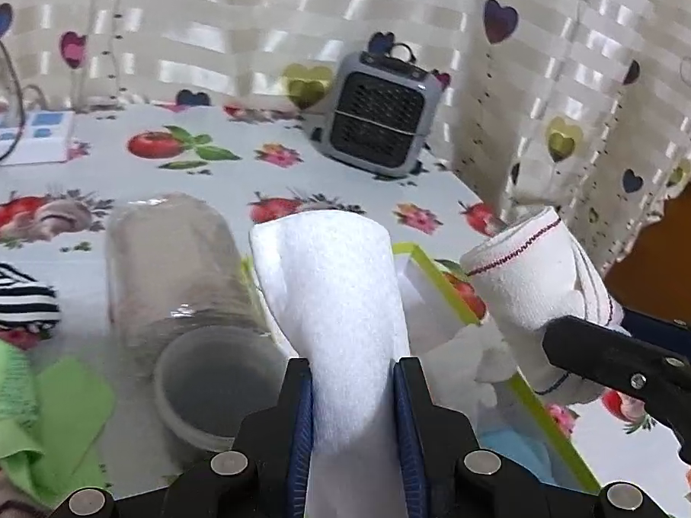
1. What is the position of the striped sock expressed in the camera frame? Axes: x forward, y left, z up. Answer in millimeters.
(230, 214, -29)
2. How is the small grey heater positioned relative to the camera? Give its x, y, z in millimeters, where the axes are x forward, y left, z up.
(511, -33, 152)
